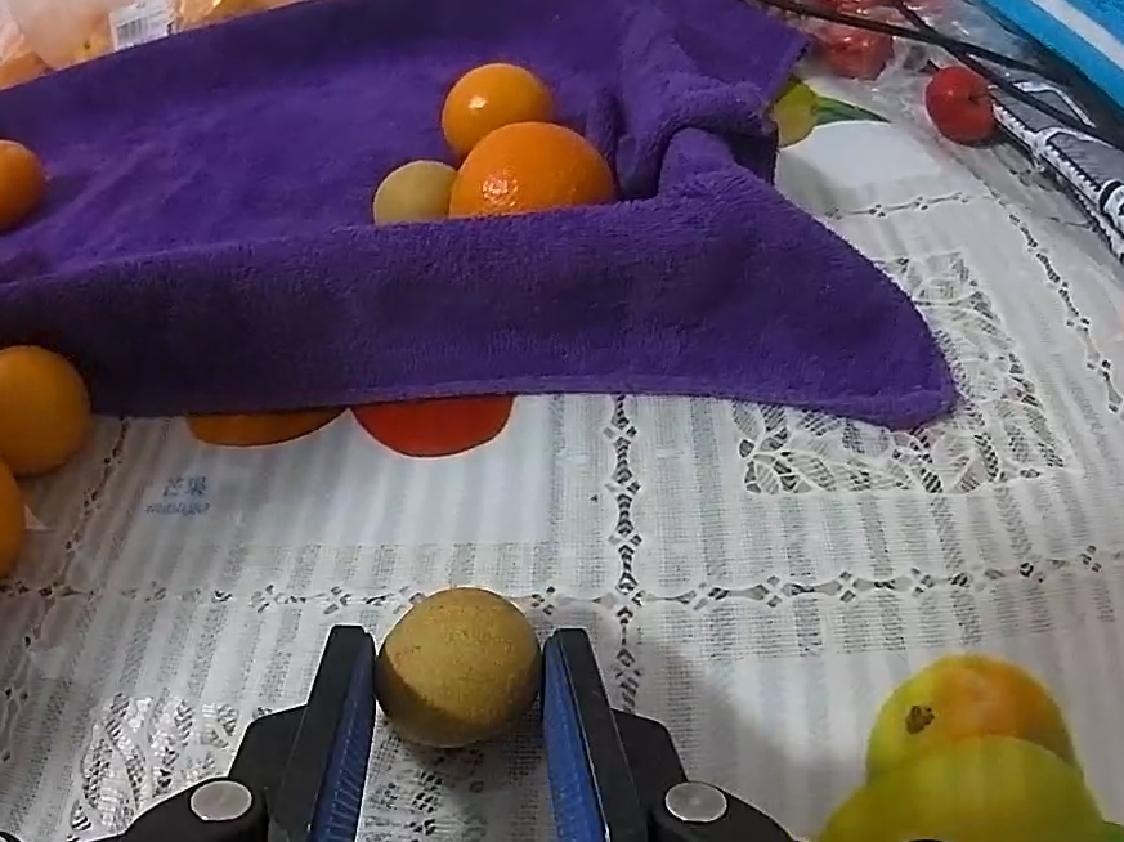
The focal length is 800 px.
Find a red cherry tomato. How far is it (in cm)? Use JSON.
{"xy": [957, 98], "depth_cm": 21.4}
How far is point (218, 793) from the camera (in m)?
0.077
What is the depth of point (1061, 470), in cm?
13.2
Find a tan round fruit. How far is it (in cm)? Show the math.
Position in the image: (457, 664)
Opposite edges: (458, 587), (458, 748)
Size in pixels = 748 − 587 = 161 px
Real size ≈ 2.4 cm
Depth = focal length × real size / size in pixels = 800 × 2.4 / 161 = 11.9 cm
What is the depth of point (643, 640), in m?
0.131
